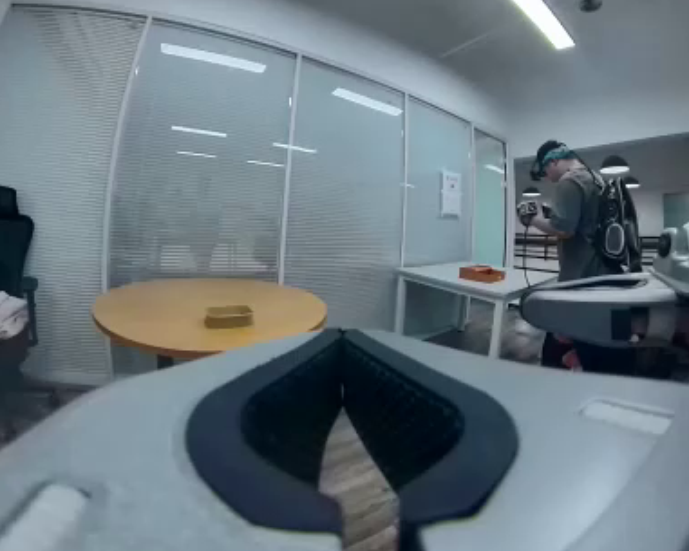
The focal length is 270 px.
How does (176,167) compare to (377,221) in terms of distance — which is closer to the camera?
(176,167)

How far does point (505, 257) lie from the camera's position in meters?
3.618

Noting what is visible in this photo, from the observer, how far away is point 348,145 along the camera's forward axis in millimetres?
1974

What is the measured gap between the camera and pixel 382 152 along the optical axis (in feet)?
7.074

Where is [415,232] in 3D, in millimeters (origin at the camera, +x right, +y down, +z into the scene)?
(663, -390, 2498)

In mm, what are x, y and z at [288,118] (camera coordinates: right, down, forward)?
(-409, -1102, 1690)

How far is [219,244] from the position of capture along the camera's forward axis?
1656 mm

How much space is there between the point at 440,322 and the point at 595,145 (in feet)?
9.768

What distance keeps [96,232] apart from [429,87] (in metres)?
3.166

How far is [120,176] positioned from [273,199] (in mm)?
988

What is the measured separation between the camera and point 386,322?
98.04 inches

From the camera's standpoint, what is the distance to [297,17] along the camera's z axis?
1.512 m

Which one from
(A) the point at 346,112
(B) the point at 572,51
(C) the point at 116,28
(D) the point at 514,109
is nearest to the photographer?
(C) the point at 116,28

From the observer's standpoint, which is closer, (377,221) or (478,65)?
(377,221)

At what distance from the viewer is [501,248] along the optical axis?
3541 mm

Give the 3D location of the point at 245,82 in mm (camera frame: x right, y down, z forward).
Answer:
(-700, -1284, 1477)

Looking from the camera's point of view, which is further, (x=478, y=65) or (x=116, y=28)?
(x=478, y=65)

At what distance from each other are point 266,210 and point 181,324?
1.065 metres

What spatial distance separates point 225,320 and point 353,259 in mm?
1376

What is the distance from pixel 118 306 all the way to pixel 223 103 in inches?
53.65

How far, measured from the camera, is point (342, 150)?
195.8 centimetres

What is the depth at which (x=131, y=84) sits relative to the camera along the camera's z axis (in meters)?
1.119

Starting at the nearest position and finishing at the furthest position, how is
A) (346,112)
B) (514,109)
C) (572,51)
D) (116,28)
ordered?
(116,28)
(346,112)
(572,51)
(514,109)
